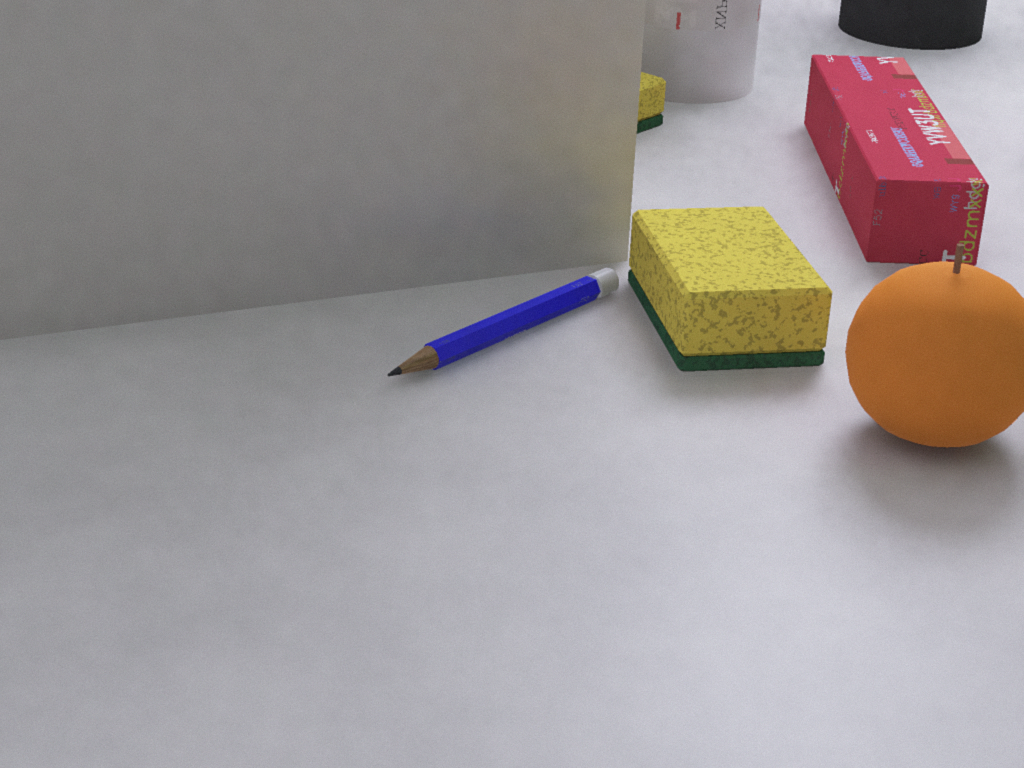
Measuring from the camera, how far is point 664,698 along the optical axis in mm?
509

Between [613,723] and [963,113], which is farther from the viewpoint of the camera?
[963,113]

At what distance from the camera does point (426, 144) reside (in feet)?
2.400

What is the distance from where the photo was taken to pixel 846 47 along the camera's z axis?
1.105 m

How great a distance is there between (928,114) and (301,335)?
0.335m

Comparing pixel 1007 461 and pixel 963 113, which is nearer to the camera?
pixel 1007 461

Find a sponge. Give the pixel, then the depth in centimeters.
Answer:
(728, 289), 68.6 centimeters

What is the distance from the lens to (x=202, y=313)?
28.57 inches

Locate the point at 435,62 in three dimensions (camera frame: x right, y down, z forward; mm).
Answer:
(-30, -125, 718)

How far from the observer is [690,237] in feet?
2.399

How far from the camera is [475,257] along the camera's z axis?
30.01 inches

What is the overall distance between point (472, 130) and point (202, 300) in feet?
0.415

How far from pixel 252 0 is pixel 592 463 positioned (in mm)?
215

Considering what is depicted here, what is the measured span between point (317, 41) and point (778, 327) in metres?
0.204

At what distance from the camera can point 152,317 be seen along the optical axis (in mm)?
718

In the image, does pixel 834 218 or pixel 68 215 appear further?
pixel 834 218

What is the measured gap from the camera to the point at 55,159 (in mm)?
677

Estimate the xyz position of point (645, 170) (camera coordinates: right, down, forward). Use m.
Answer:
(0.065, -0.104, 0.896)
